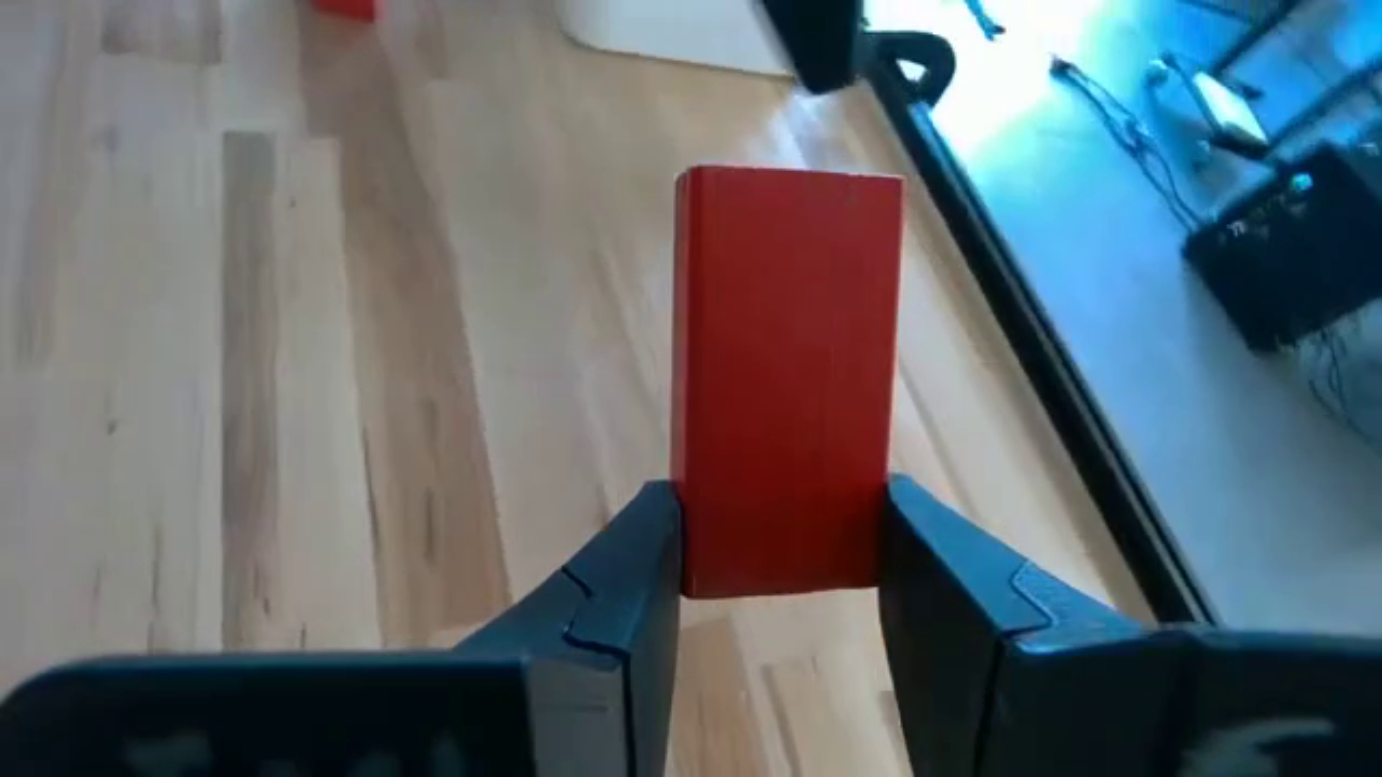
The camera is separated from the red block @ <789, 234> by 4 inches.
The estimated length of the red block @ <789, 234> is 2 inches.
